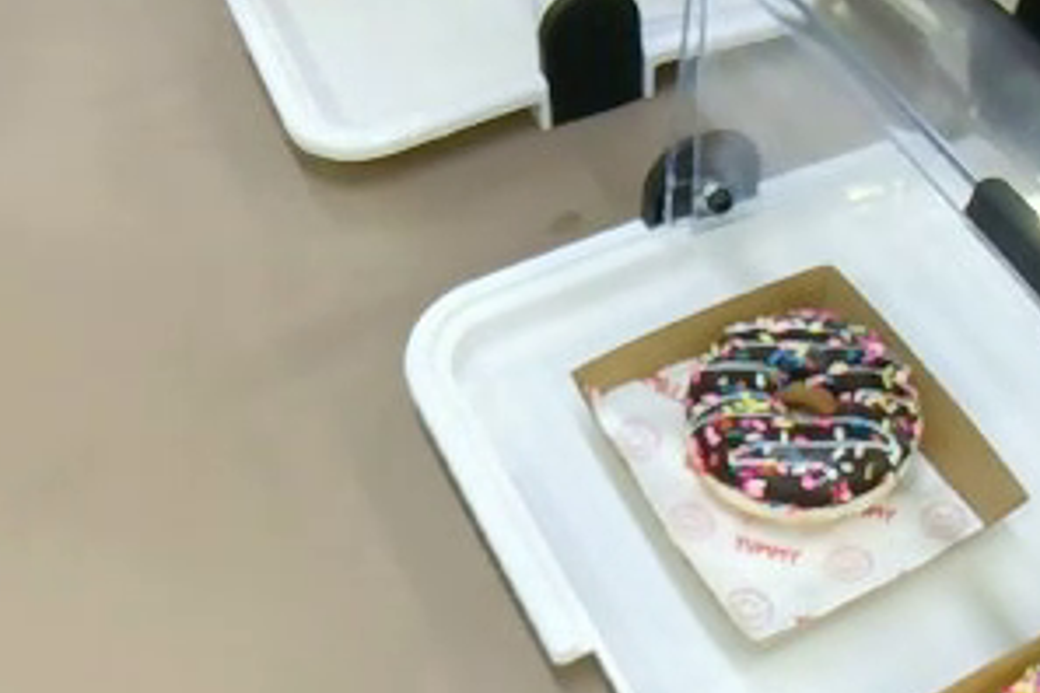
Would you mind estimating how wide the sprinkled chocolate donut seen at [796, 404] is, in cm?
9.1 cm

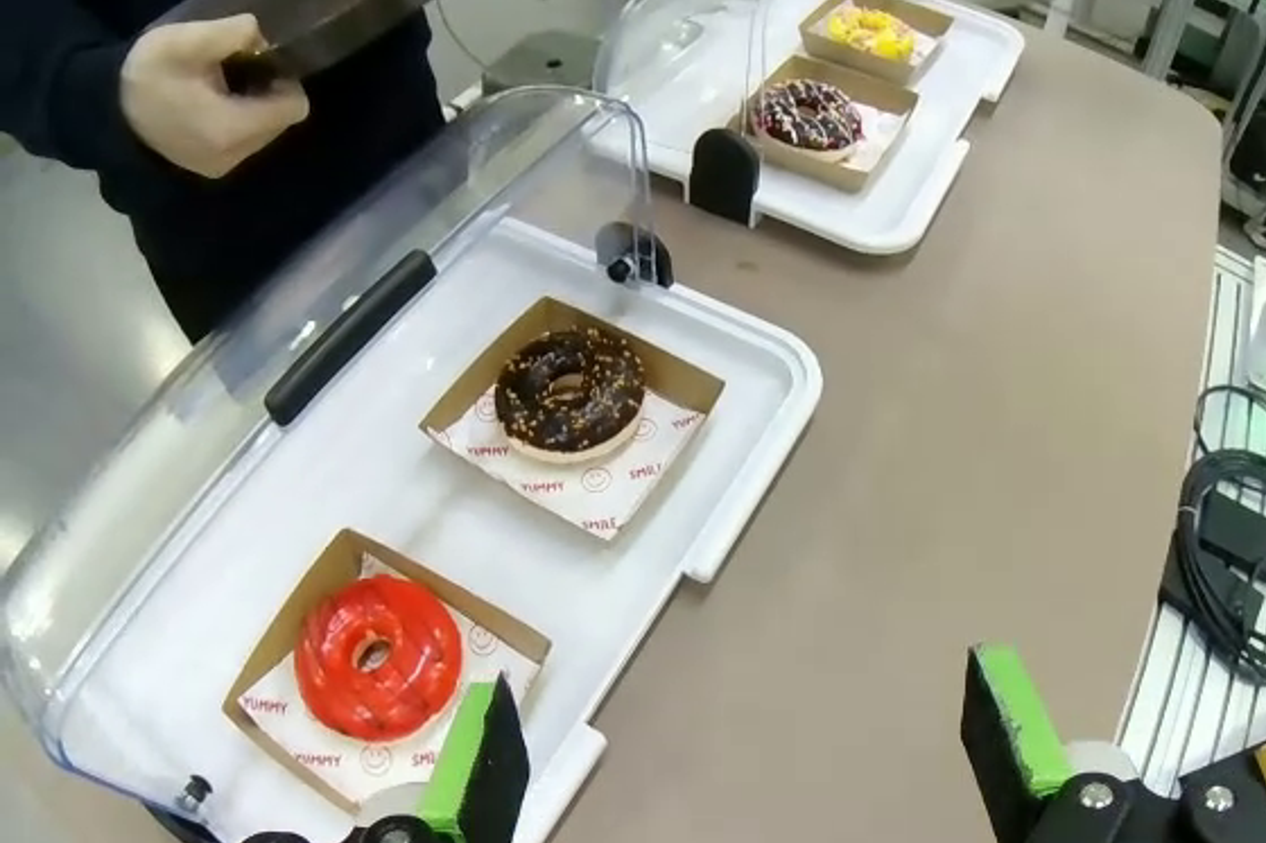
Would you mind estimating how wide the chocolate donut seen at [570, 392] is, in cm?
9.0 cm

